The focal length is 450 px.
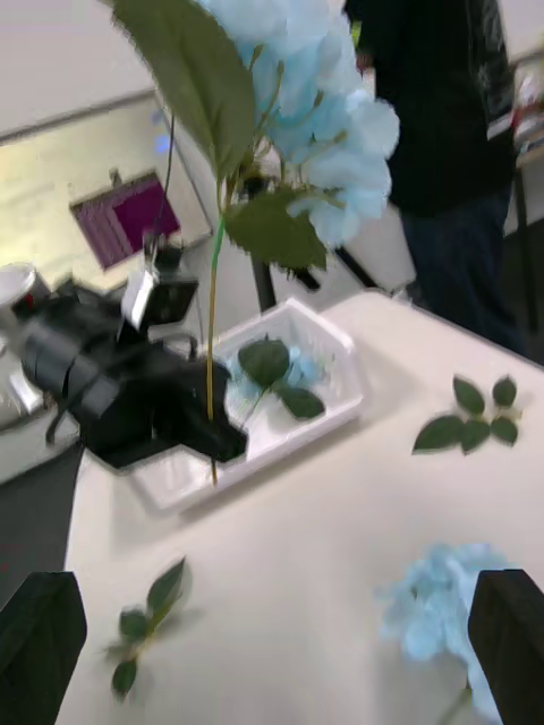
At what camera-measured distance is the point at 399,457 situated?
0.580m

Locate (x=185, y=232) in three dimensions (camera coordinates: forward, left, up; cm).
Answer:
(193.2, 35.1, 57.0)

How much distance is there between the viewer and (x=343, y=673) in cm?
39.4

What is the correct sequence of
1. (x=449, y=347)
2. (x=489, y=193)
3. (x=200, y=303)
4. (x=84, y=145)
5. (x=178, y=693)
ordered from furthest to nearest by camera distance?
(x=200, y=303) → (x=84, y=145) → (x=489, y=193) → (x=449, y=347) → (x=178, y=693)

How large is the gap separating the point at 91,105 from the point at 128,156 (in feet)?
0.807

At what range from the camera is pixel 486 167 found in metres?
1.052

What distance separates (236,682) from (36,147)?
1.785m

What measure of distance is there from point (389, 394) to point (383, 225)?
5.967ft

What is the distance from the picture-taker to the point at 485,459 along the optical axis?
52.7 cm

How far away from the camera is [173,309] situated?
0.298 metres

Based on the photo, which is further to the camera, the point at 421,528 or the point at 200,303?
the point at 200,303

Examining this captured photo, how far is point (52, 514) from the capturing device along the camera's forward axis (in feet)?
6.488

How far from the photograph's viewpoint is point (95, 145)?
1683 millimetres

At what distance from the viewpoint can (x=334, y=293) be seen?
2.334m

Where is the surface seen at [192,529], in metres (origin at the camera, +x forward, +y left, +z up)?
(0.611, 0.102, -0.228)

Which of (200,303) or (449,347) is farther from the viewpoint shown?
(200,303)

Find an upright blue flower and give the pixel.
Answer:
[312,108]

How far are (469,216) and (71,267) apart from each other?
1.385m
